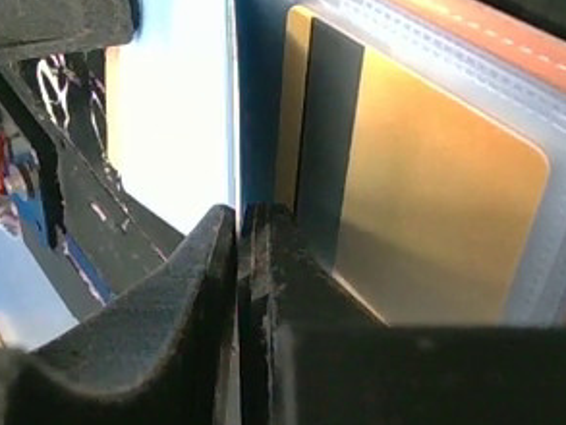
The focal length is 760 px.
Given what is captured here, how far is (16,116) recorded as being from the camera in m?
0.339

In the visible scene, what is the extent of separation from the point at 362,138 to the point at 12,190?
293 millimetres

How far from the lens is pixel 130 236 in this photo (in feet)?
0.952

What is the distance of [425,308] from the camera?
0.462 ft

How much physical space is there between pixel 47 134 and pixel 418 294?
0.237m

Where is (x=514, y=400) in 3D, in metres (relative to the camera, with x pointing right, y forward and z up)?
(0.010, 0.033, -0.008)

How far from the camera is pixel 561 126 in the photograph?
10.4 centimetres

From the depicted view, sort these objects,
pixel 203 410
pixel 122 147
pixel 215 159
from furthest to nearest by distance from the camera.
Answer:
pixel 122 147, pixel 215 159, pixel 203 410

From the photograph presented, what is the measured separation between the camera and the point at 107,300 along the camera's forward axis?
34.0 cm

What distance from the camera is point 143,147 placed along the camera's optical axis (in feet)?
0.679

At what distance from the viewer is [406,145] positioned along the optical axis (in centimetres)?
12.7

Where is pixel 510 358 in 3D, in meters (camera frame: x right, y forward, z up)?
(0.010, 0.034, -0.006)

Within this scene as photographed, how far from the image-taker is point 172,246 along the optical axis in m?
0.252

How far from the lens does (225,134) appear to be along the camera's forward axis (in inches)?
6.83

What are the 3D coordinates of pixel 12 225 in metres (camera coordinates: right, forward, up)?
(-0.159, 0.451, -0.007)

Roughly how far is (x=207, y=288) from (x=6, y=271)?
0.458 meters

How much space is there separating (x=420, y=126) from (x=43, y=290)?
1.200ft

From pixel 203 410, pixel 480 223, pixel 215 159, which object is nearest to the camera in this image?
pixel 203 410

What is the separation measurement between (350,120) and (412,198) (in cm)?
1.8

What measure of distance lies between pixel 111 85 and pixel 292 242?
10.8 centimetres

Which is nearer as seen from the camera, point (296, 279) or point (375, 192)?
point (296, 279)

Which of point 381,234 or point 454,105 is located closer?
point 454,105

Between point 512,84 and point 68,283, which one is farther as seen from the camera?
point 68,283
